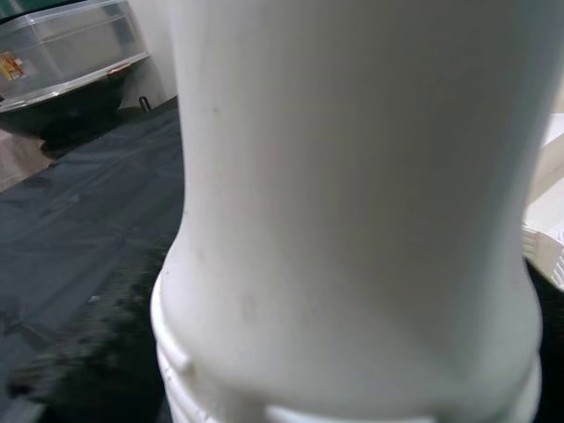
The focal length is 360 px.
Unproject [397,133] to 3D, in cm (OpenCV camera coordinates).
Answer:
(1.8, -1.2, 5.5)

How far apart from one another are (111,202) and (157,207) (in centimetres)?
8.6

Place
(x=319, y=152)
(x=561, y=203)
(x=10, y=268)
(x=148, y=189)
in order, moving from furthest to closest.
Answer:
(x=148, y=189) → (x=10, y=268) → (x=561, y=203) → (x=319, y=152)

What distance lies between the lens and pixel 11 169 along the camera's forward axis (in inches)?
39.27

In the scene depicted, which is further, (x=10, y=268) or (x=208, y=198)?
(x=10, y=268)

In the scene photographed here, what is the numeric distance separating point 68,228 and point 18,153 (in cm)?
75.5

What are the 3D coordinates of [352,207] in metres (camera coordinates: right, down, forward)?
(0.011, 0.000, 0.058)

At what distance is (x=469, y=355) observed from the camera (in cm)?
6.2

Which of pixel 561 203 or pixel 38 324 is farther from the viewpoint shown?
pixel 38 324

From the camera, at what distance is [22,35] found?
29.82 inches

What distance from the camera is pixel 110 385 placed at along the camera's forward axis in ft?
0.202

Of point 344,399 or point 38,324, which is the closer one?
point 344,399

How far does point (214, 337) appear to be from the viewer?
6.5 centimetres

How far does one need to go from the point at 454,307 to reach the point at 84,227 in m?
0.429

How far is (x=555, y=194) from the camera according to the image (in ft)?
0.794

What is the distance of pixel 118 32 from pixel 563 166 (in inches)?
39.70

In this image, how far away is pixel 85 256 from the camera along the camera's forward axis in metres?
0.354

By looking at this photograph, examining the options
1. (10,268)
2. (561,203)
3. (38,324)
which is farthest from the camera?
(10,268)

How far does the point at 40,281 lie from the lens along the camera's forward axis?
13.23 inches

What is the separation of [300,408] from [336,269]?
24 millimetres

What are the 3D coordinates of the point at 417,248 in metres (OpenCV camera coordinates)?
(0.023, 0.007, 0.062)

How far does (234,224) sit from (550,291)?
0.057 m

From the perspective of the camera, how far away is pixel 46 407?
2.02 inches
